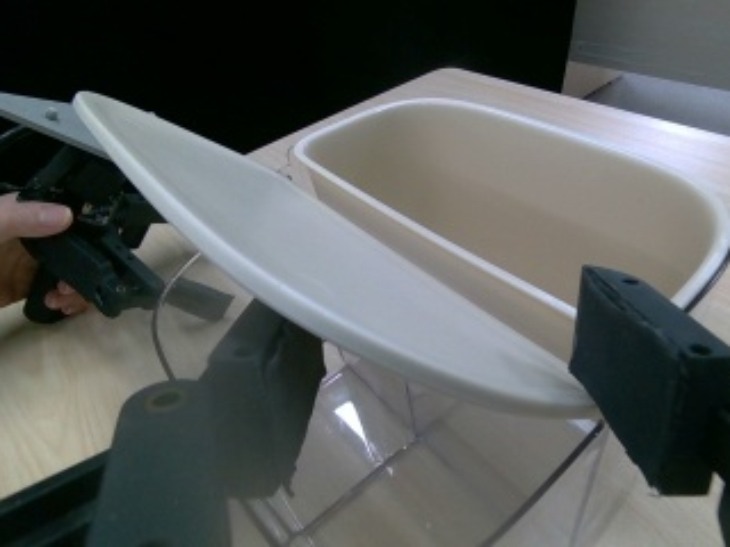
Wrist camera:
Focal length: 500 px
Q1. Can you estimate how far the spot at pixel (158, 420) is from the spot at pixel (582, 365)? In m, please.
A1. Approx. 0.072 m

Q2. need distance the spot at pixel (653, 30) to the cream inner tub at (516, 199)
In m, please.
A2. Approx. 1.723 m

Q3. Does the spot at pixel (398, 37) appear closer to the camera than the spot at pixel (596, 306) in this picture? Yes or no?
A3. No

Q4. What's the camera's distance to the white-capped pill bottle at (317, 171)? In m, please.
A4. White-capped pill bottle not found

